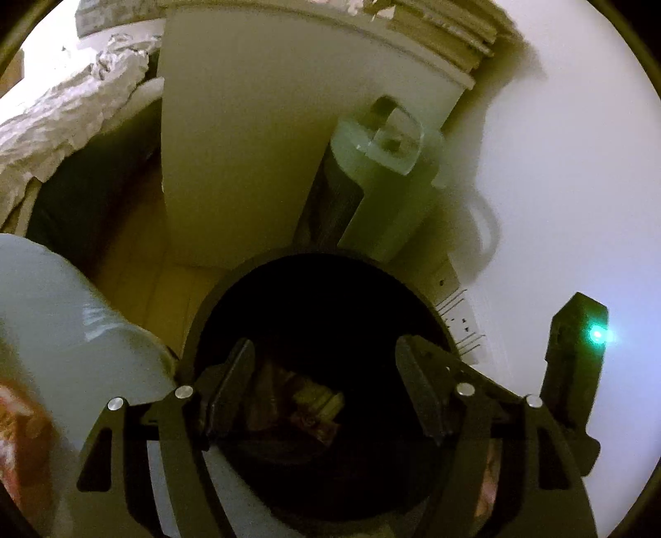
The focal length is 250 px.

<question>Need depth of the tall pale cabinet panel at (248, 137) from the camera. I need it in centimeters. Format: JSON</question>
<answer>{"estimate_cm": 43.0}</answer>
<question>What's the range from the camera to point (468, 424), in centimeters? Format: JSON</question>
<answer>{"estimate_cm": 5.3}</answer>
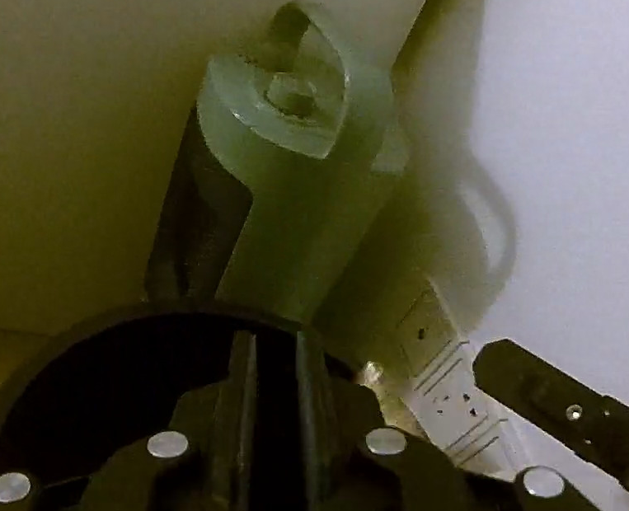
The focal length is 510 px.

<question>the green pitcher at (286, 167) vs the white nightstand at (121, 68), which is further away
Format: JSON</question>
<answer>{"estimate": "white nightstand"}</answer>
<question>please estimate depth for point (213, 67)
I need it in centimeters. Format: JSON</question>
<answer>{"estimate_cm": 41.3}</answer>
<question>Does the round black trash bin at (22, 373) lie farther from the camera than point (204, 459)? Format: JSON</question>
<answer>{"estimate": true}</answer>
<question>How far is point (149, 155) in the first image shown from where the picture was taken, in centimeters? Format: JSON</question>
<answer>{"estimate_cm": 74.6}</answer>
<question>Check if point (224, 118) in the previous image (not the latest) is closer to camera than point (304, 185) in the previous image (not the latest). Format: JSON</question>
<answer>{"estimate": true}</answer>
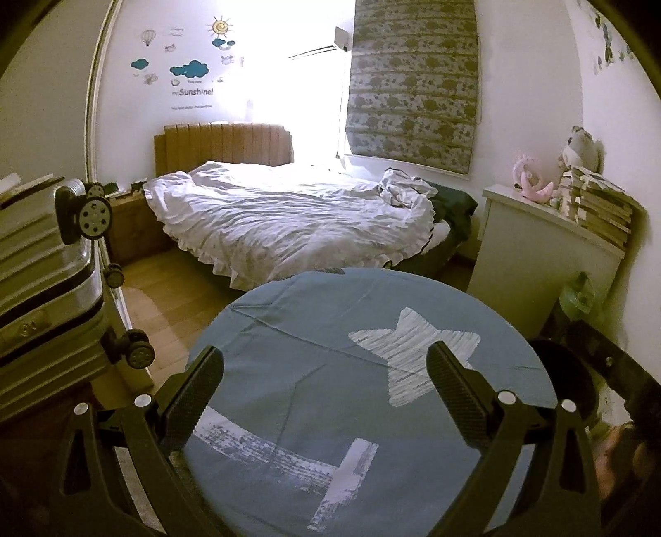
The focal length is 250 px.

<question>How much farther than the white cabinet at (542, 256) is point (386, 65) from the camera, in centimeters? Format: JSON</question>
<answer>{"estimate_cm": 104.7}</answer>
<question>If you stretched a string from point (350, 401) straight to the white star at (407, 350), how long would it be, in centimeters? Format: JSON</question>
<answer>{"estimate_cm": 13.1}</answer>
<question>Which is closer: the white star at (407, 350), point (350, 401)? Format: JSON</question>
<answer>{"estimate": "point (350, 401)"}</answer>
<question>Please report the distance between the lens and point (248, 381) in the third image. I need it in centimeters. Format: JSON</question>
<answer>{"estimate_cm": 29.3}</answer>
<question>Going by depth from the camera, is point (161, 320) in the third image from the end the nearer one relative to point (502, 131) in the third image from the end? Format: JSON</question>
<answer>{"estimate": false}</answer>
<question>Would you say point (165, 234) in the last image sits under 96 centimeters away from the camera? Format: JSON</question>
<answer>{"estimate": false}</answer>
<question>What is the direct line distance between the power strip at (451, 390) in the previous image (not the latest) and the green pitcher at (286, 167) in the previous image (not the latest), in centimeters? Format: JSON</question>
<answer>{"estimate_cm": 28.1}</answer>
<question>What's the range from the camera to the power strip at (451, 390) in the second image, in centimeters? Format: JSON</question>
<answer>{"estimate_cm": 48.8}</answer>
